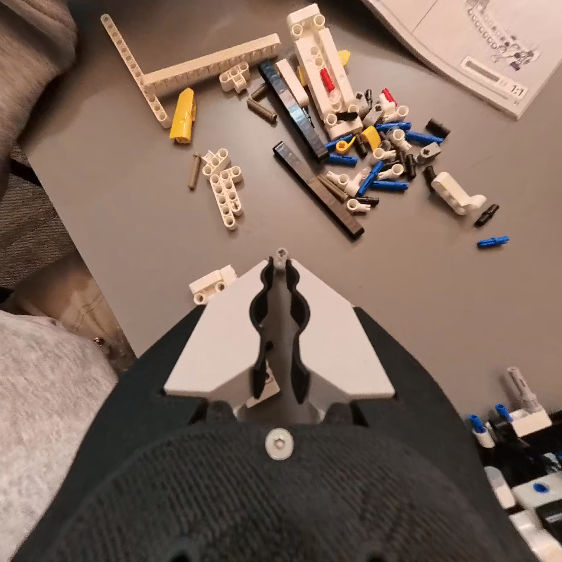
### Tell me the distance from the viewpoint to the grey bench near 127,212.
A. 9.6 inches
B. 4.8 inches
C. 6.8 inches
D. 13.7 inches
C

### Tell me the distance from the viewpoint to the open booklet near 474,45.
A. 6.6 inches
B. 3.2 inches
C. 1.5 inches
A

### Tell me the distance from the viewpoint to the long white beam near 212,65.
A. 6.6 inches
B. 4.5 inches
A

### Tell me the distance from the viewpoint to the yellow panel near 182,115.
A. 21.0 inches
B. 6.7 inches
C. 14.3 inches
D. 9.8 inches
B

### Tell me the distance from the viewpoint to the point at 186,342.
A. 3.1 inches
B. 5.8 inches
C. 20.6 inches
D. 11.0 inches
A

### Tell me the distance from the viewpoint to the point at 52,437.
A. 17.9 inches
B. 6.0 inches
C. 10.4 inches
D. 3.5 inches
B

